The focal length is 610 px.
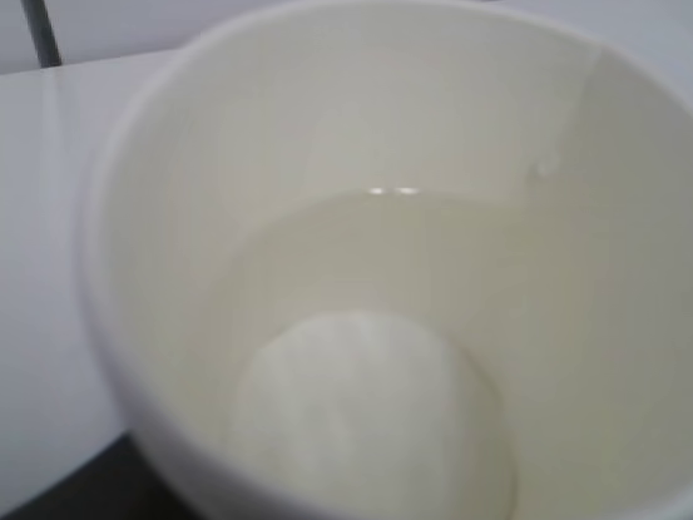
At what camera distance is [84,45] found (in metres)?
0.273

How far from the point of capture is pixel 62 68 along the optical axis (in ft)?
0.865

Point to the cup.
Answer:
(147, 262)

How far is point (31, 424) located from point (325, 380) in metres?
0.065

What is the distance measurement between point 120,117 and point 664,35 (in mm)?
265

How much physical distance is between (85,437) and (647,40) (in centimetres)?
30.2

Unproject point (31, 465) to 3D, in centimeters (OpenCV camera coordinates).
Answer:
(-6.4, 4.1, 13.0)

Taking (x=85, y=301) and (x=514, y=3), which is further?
(x=514, y=3)

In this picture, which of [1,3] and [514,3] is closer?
[1,3]

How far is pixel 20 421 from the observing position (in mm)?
137

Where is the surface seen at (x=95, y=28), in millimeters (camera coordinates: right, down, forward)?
(-110, -102, 270)

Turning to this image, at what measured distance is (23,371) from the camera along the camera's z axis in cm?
14.7

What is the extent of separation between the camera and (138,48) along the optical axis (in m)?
0.284

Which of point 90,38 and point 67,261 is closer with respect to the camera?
point 67,261

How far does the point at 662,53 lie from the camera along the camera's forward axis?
0.291m

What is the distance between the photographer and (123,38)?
0.912 ft

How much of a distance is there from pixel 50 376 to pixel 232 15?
0.206 m

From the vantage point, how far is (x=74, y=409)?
140 mm
